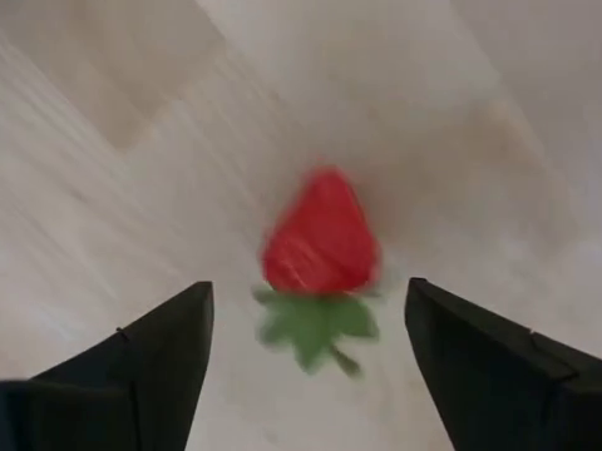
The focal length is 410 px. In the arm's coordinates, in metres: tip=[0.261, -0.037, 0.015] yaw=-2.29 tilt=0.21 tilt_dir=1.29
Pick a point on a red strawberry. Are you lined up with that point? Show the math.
Red strawberry: at (321, 251)
Where the gripper would land: (315, 254)
Gap right in the image ≈ 0.002 m
Gap up in the image ≈ 0.013 m
Image right, in the arm's axes = (cos(yaw), sin(yaw)) = (cos(-2.29), sin(-2.29)) = (-0.659, -0.752)
Image up, in the arm's axes = (-sin(yaw), cos(yaw)) = (0.752, -0.659)
Move = gap right × image right + gap up × image up = 0.002 × (-0.659, -0.752) + 0.013 × (0.752, -0.659) = (0.008, -0.010) m
New position = tip + move = (0.261, -0.037) + (0.008, -0.010) = (0.269, -0.047) m
Distance to move = √(0.008² + (-0.010)²) = 0.013 m
Lined up (within 0.02 m)? 0.013 < 0.02, so yes
